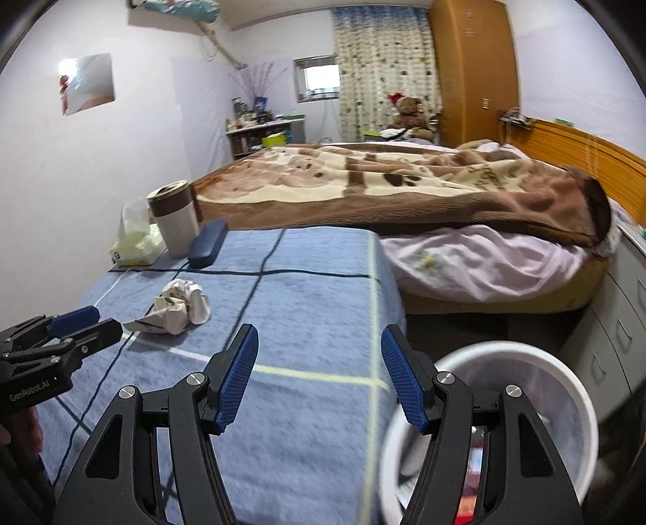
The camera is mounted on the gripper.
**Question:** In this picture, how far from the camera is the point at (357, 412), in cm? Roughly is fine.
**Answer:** About 18 centimeters.

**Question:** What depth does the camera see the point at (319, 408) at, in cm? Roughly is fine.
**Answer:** About 19 centimeters.

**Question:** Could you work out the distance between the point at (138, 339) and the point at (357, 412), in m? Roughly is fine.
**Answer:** About 0.29 meters.

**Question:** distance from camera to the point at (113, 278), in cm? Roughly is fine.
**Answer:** About 40 centimeters.

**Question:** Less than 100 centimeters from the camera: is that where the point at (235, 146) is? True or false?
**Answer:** False.

